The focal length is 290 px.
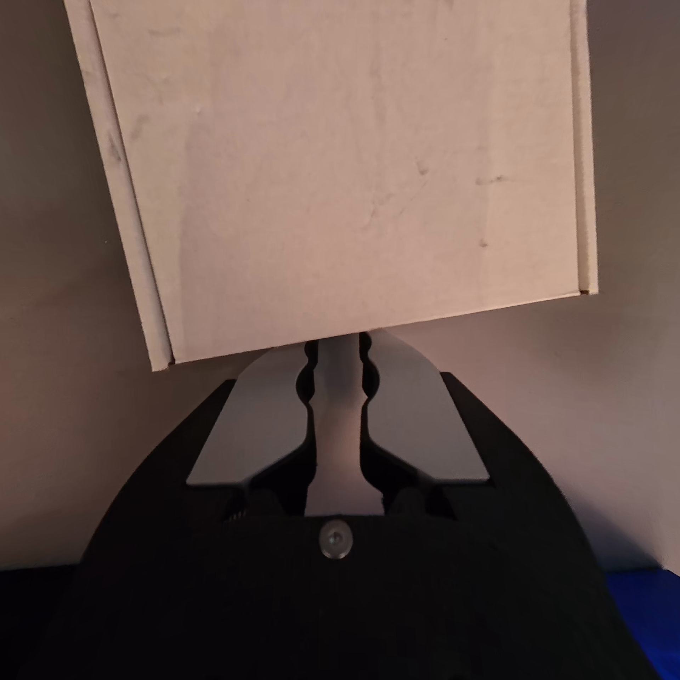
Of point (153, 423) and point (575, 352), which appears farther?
point (575, 352)

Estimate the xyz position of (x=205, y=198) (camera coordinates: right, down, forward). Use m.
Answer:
(-0.039, -0.042, 0.083)

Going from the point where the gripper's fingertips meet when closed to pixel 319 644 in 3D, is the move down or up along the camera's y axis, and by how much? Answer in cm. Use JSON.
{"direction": "down", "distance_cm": 4.9}

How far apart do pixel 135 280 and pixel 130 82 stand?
0.053 meters

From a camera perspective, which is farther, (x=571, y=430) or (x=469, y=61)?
(x=571, y=430)

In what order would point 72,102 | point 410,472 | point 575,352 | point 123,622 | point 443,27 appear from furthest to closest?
point 575,352
point 72,102
point 443,27
point 410,472
point 123,622

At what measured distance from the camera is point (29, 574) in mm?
141

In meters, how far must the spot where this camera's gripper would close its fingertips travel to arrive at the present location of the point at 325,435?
0.062

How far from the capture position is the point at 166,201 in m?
0.082

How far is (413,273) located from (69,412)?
6.66 inches

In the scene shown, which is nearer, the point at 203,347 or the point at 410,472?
the point at 410,472

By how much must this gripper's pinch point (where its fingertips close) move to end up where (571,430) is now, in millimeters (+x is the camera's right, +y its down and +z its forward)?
(153, 66, 42)

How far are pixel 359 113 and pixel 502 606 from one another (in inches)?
4.69

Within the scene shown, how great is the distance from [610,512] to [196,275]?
11.72 inches

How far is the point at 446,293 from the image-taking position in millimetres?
98

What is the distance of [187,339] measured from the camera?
88 millimetres

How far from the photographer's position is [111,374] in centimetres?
13.8

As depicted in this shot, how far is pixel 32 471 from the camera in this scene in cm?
13.7

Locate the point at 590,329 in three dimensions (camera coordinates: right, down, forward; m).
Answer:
(0.156, -0.007, 0.178)

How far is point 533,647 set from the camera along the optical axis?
0.039 meters

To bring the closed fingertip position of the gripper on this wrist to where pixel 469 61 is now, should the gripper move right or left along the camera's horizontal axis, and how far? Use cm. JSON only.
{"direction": "right", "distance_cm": 4.2}

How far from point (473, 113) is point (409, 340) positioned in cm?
10.0

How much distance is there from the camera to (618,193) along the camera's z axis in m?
0.167

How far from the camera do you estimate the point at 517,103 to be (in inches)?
3.69

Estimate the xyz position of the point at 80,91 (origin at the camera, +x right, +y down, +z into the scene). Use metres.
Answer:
(-0.109, -0.104, 0.119)

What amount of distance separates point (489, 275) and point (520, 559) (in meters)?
0.081

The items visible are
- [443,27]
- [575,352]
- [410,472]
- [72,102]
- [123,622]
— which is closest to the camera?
[123,622]
